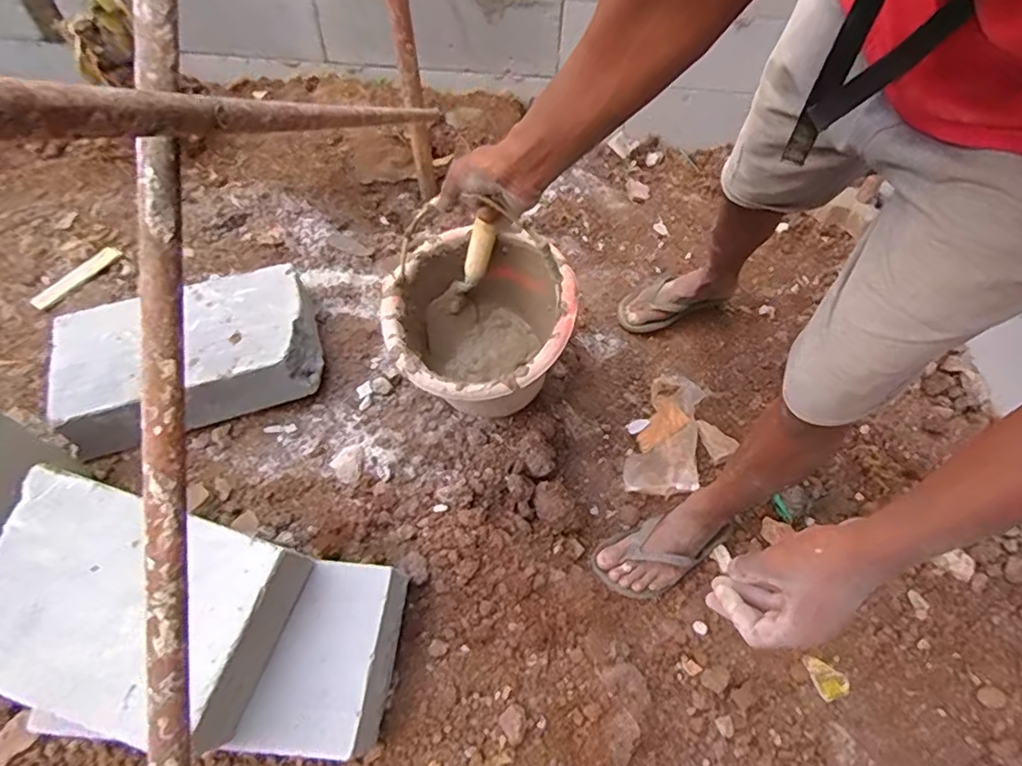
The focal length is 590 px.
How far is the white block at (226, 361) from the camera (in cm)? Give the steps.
Edges: (46, 396), (317, 324)
Actual size: about 40.9 cm
Apparent size = sqrt((317 - 46)^2 + (396 - 324)^2) = 280 px
Depth = focal length * actual size / apparent size = 590 * 40.9 / 280 = 86.2 cm
